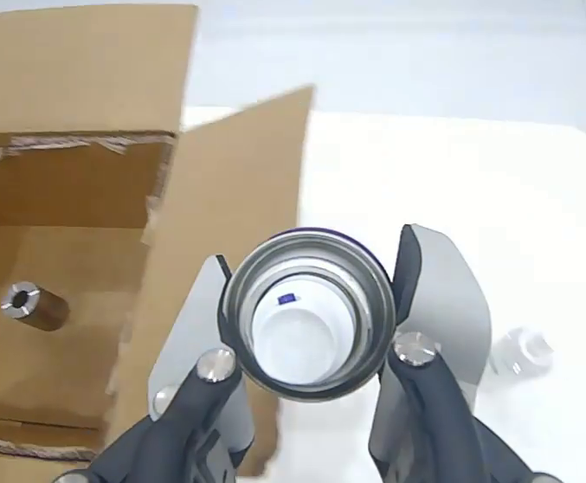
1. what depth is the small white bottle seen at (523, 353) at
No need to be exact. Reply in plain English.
Around 27 cm.
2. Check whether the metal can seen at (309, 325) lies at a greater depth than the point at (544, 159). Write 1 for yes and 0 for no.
0
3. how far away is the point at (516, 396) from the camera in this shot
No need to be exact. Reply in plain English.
Around 36 cm.
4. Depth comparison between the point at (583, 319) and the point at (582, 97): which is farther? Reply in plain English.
It would be the point at (582, 97).
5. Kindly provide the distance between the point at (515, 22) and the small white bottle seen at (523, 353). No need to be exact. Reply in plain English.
Roughly 152 cm in a straight line.
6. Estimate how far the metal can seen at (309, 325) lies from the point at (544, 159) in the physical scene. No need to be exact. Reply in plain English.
Just about 46 cm.
